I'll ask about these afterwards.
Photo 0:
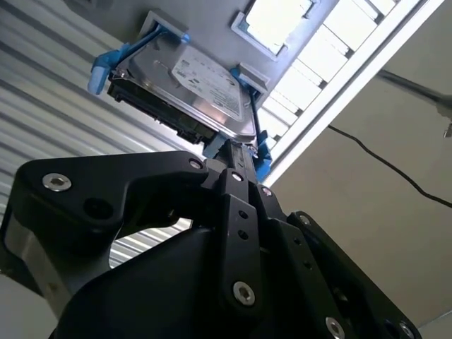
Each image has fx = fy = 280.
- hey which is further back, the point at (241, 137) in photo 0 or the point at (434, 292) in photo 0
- The point at (434, 292) in photo 0.
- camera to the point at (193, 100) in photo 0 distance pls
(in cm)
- 17.2 cm.
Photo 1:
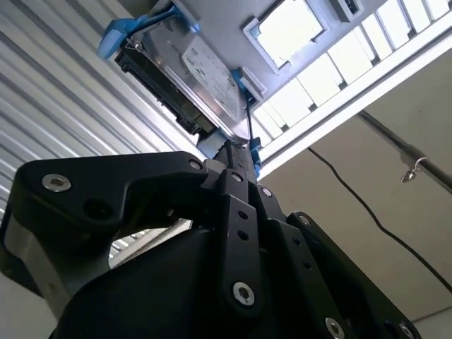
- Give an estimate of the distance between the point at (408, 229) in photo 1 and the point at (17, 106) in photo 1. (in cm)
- 171.9 cm.
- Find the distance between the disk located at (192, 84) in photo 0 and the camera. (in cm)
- 18.6 cm.
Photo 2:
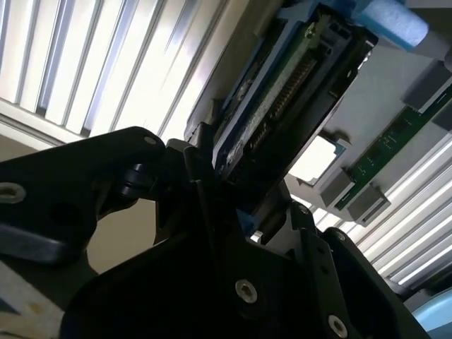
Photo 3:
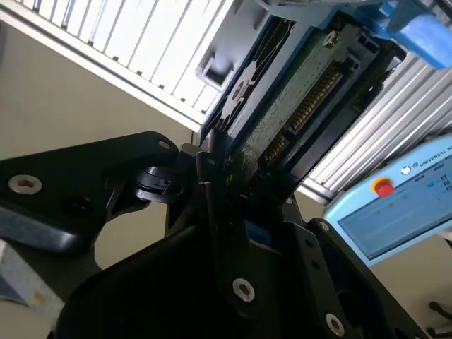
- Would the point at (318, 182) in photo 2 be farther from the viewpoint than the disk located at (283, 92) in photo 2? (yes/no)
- Yes.
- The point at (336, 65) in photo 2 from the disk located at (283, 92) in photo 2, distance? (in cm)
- 1.7 cm.
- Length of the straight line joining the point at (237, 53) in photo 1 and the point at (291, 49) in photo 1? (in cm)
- 5.4 cm.
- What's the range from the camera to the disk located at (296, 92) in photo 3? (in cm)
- 10.6 cm.
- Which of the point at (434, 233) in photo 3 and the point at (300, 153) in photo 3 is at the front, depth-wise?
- The point at (300, 153) in photo 3.
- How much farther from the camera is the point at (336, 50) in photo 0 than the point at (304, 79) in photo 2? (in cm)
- 20.3 cm.
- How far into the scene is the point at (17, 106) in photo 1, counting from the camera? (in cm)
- 31.9 cm.
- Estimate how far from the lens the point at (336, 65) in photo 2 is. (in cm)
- 8.0 cm.
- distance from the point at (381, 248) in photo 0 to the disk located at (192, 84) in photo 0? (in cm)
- 179.9 cm.
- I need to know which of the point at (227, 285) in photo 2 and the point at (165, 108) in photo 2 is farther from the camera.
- The point at (165, 108) in photo 2.
